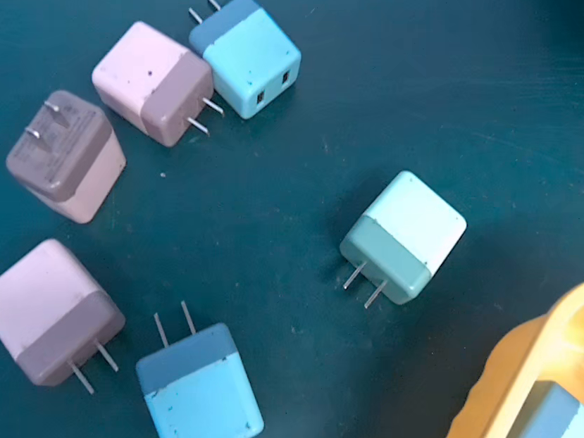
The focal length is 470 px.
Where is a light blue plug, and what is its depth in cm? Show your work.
Position in the image: (241, 41)
Edges: (213, 72), (273, 20)
Apparent size = sqrt((273 - 213)^2 + (72 - 20)^2) = 79 px
Physical size ≈ 3.9 cm
Distance from the camera = focal length * physical size / apparent size = 470 * 3.9 / 79 = 23.2 cm
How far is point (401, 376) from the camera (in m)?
0.218
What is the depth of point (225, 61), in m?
0.225
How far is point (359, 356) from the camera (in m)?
0.219
